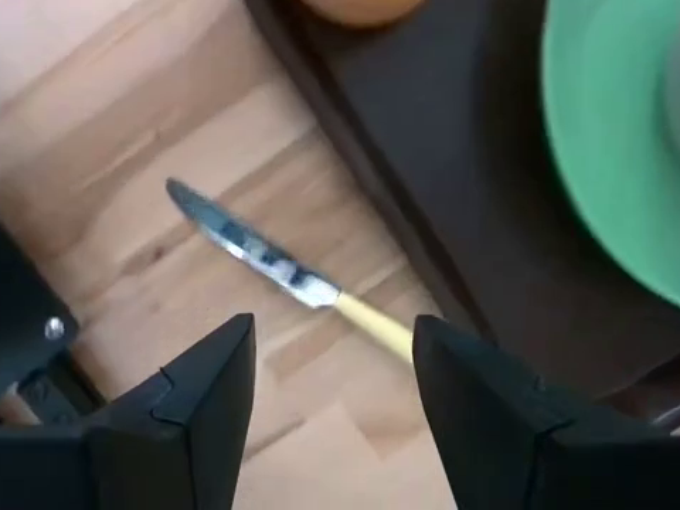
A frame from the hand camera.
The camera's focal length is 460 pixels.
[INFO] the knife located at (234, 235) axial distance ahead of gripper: 5.3 inches
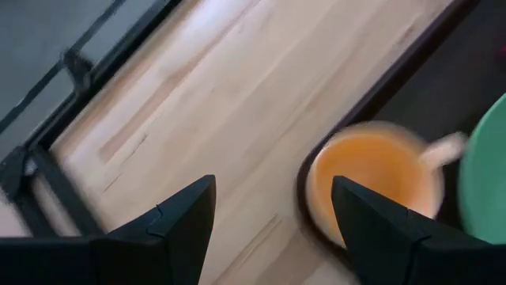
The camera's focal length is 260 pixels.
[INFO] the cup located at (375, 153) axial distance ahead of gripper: 3.4 inches
